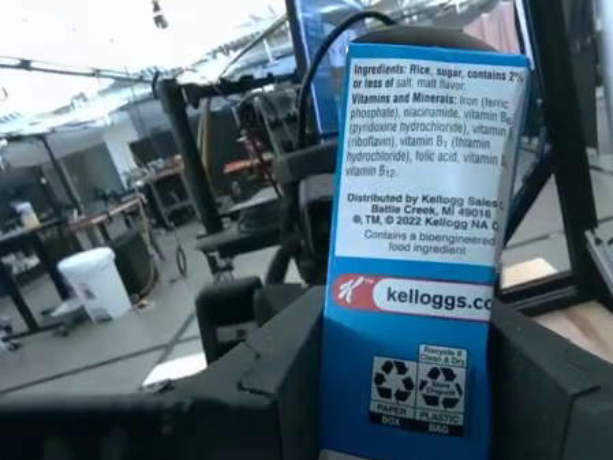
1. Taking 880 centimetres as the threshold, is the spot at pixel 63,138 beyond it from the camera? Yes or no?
No.
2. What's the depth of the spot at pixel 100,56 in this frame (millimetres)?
4848 millimetres.
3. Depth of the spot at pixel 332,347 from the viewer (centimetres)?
8.8 centimetres.
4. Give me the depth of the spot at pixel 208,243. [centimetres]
116.2 centimetres.
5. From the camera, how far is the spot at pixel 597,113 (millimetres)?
4158 millimetres.
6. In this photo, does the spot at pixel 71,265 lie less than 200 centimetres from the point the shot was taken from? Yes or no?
No.
